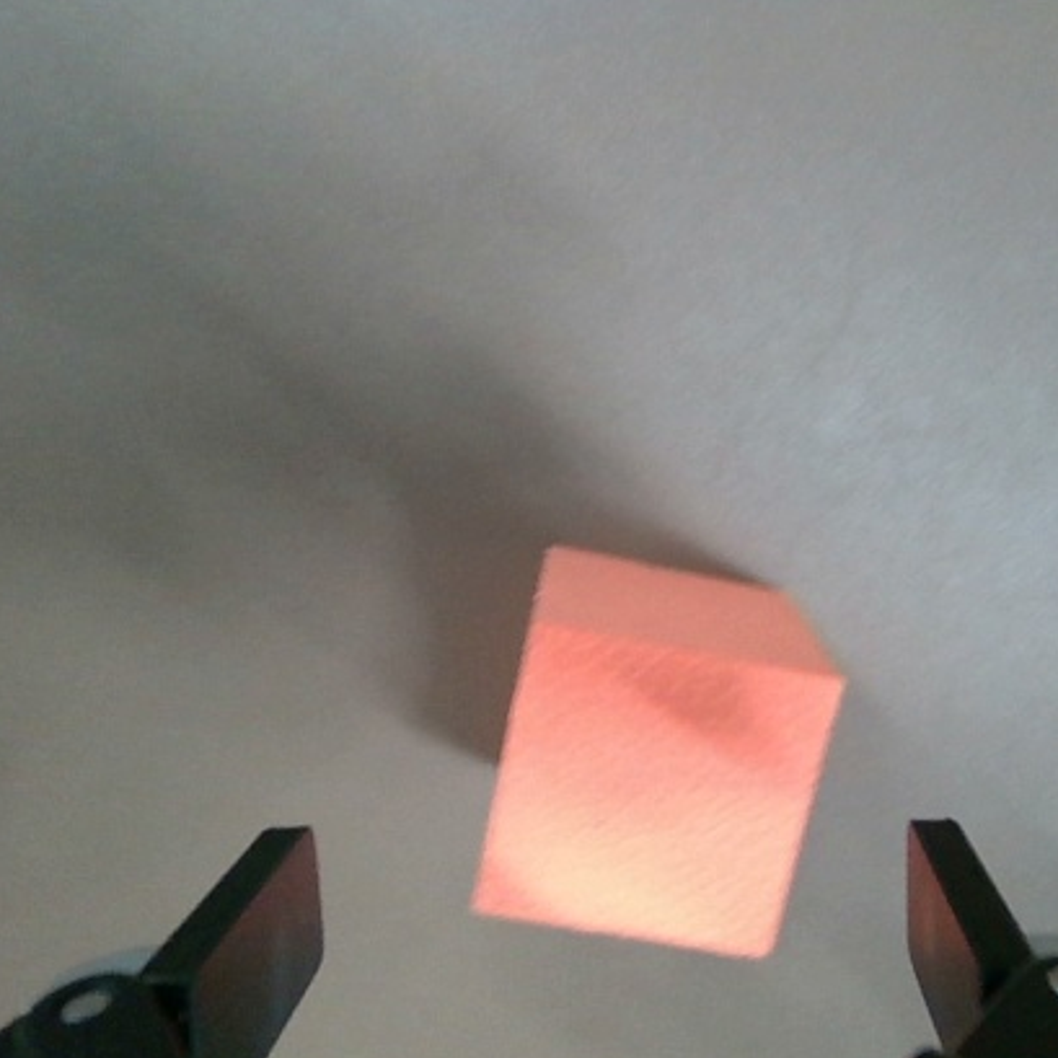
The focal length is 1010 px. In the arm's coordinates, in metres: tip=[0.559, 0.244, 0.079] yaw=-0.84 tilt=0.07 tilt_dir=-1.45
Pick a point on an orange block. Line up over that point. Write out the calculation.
Orange block: at (679, 694)
Going straight down, the gripper lands at: (615, 771)
Gap right in the picture: about 0.012 m
Gap up in the picture: about 0.015 m
Picture right, in the arm's axes = (cos(yaw), sin(yaw)) = (cos(-0.84), sin(-0.84)) = (0.667, -0.745)
Picture up, in the arm's axes = (-sin(yaw), cos(yaw)) = (0.745, 0.667)
Move = gap right * picture right + gap up * picture up = 0.012 * (0.667, -0.745) + 0.015 * (0.745, 0.667) = (0.019, 0.001) m
New position = tip + move = (0.559, 0.244) + (0.019, 0.001) = (0.578, 0.245) m
Distance to move = sqrt(0.019^2 + 0.001^2) = 0.019 m
Already lined up (within 0.02 m)? 0.019 < 0.02, so yes
